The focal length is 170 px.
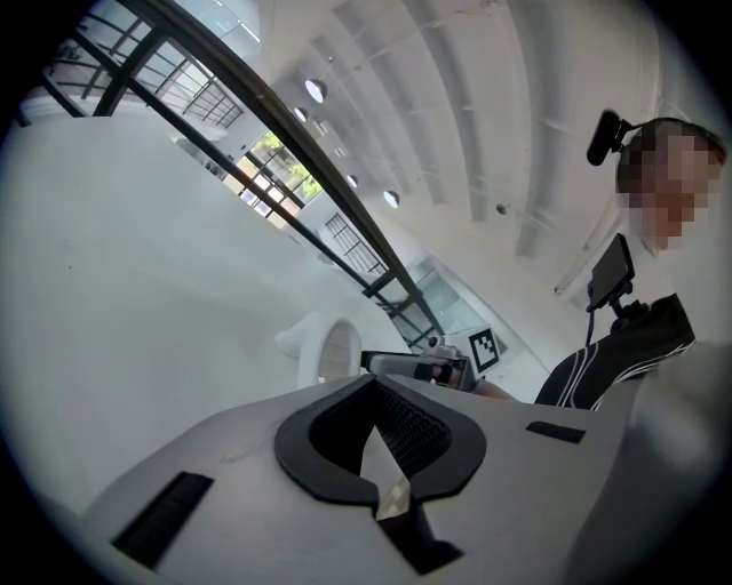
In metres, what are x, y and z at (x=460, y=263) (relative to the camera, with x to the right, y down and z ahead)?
(1.990, -0.636, 3.461)

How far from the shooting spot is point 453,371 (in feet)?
0.666

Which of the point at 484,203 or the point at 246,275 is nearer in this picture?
the point at 246,275

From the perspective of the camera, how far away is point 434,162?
310.7 centimetres

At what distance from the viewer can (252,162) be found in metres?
3.677

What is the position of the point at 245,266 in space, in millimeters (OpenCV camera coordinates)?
(-183, -39, 225)

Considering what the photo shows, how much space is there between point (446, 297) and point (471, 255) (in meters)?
1.631

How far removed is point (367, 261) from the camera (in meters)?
5.000

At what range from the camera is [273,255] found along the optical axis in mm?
330

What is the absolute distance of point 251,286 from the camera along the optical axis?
0.690ft

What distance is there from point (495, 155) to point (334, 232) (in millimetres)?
4975

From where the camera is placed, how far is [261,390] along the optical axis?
12.7cm

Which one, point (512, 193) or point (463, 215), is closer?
point (512, 193)

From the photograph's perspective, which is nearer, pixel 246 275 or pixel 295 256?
pixel 246 275

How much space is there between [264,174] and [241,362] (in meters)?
6.073

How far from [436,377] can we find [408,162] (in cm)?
484.4

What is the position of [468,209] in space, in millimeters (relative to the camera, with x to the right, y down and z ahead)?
(2272, -1892, 3396)

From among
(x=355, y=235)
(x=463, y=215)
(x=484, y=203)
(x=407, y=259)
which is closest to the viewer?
(x=484, y=203)

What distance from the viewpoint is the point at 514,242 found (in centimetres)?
277.2

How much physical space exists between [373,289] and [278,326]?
2.439 ft

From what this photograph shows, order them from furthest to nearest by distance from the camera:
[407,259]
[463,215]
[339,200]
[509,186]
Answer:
[407,259]
[463,215]
[509,186]
[339,200]

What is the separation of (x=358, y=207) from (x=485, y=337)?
0.556m

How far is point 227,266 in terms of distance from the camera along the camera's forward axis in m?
0.189
